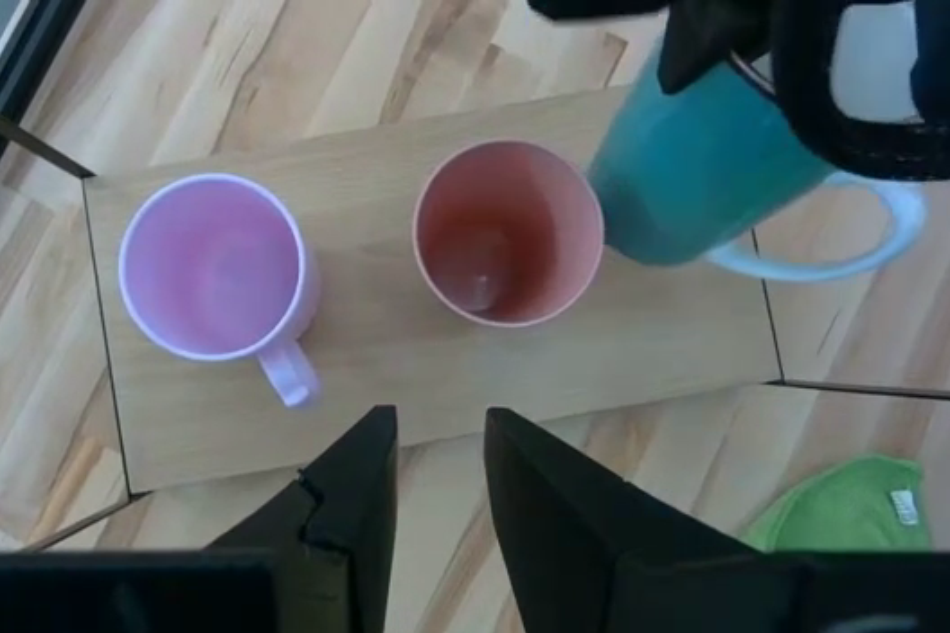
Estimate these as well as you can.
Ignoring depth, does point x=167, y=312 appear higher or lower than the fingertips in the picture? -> higher
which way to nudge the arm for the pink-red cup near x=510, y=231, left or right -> right
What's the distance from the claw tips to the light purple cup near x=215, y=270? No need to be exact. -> approx. 28 cm
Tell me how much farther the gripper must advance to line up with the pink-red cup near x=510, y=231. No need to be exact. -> approx. 25 cm
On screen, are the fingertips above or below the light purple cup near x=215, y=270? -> below
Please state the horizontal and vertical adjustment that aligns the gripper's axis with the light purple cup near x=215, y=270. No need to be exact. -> left 12 cm and down 3 cm
